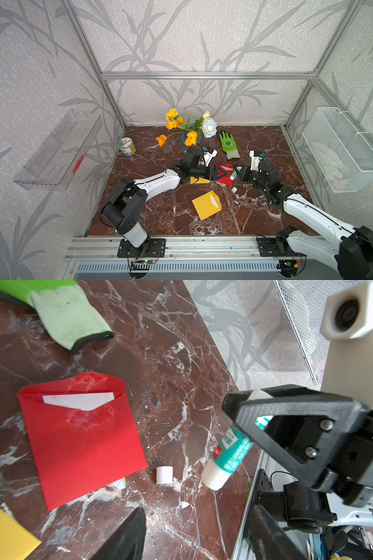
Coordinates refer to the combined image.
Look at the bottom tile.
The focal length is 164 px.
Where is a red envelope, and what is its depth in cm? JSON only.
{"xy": [83, 441], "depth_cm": 18.8}
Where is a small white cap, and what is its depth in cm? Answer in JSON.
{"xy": [164, 475], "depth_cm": 23.4}
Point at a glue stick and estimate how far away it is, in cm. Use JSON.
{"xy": [228, 452], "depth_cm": 13.1}
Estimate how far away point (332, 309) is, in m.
0.131
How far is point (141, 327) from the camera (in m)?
0.309
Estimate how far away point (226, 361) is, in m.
0.621
